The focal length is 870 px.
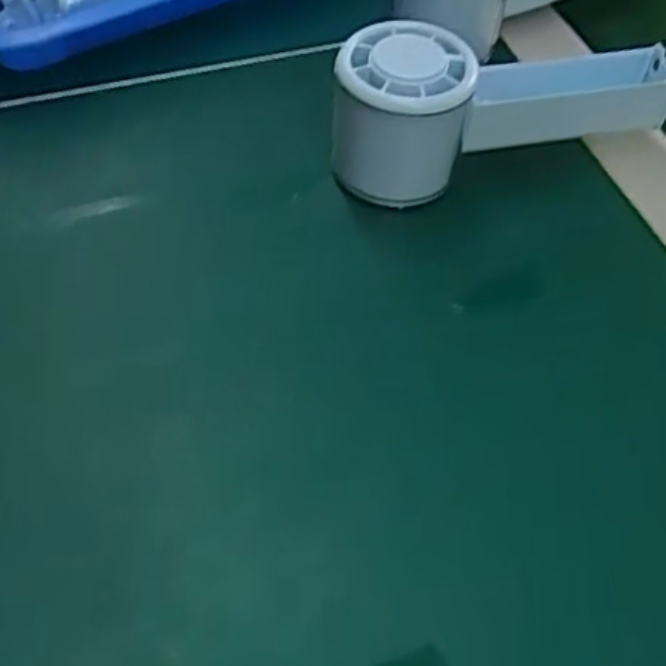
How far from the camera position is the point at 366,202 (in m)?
0.381

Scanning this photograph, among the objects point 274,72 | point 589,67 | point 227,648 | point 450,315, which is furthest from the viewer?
point 274,72

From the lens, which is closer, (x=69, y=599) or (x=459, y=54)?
(x=69, y=599)

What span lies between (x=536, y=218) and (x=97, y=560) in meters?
0.227

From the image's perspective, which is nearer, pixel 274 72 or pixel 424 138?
pixel 424 138

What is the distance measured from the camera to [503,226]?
375 millimetres

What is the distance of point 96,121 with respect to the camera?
1.360 ft

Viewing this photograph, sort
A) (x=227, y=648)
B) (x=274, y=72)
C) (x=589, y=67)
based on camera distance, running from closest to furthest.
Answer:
(x=227, y=648) < (x=589, y=67) < (x=274, y=72)

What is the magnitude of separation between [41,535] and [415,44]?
0.785 feet

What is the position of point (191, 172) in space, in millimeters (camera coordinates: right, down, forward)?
(-65, -73, 399)

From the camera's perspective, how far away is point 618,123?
1.299 feet

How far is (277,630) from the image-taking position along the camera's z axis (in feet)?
0.892

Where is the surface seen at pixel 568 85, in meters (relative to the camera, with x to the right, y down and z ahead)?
(0.102, -0.108, 0.383)

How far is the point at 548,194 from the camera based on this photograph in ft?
1.267

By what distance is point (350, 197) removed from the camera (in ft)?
1.258

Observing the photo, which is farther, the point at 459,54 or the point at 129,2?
the point at 129,2

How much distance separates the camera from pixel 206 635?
0.270 meters

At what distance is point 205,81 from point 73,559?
24.5cm

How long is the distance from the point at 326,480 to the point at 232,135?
0.598 ft

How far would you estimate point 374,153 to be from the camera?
0.361 metres

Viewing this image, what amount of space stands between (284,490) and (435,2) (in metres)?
0.251

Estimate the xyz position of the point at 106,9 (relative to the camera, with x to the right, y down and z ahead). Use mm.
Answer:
(-106, -151, 408)

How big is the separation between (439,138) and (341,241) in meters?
0.060
